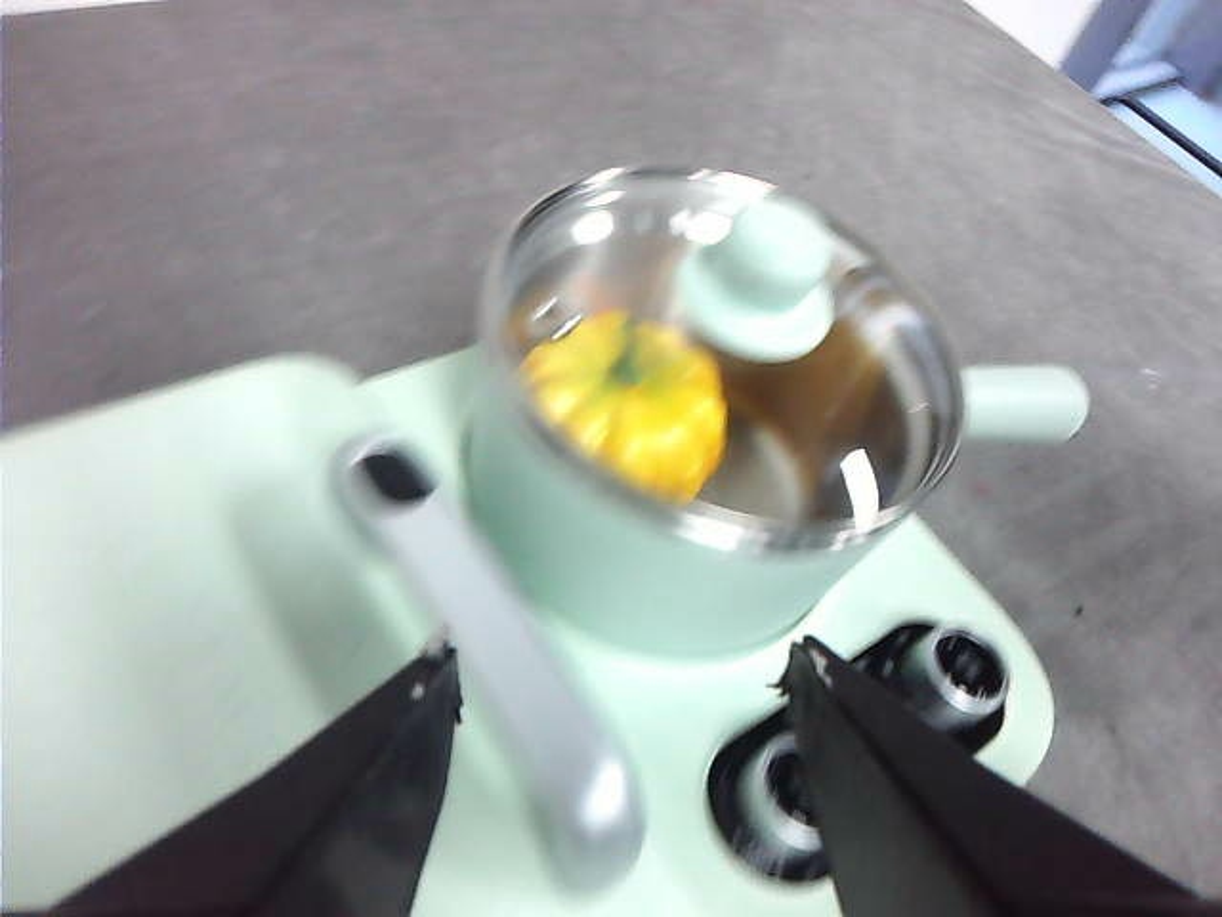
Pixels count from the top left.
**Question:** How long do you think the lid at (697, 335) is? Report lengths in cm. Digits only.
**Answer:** 15.3

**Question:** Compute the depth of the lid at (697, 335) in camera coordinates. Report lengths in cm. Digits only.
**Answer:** 26.4

